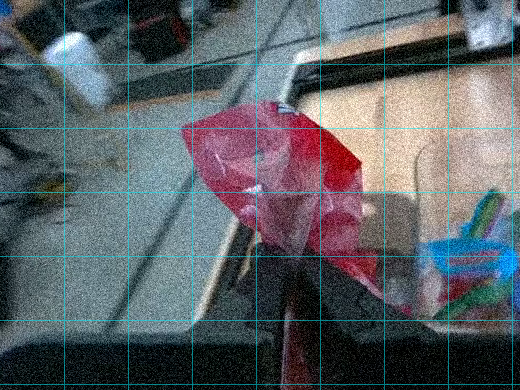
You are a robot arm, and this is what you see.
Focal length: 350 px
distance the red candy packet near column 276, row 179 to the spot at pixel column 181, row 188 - 83 inches.
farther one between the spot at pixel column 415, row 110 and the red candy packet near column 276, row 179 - The spot at pixel column 415, row 110.
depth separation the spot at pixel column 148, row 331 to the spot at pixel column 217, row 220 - 12 inches.
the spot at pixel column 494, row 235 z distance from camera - 12 inches.
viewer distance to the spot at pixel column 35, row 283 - 81 inches.
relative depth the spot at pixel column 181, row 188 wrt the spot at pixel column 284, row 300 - 82 inches.
